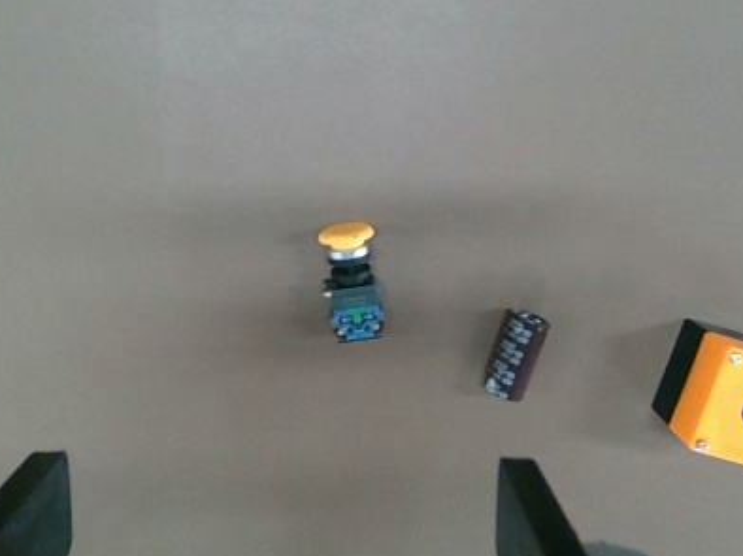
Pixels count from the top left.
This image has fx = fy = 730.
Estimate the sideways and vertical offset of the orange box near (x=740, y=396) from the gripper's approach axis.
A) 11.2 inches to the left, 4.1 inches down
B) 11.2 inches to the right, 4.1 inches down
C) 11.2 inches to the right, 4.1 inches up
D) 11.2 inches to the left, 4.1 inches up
B
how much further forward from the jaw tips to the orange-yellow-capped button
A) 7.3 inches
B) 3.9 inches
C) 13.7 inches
C
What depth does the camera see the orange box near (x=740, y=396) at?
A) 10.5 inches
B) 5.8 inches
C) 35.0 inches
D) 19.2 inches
D
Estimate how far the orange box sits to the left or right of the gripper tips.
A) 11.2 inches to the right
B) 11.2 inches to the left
A
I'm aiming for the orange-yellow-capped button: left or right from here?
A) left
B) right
B
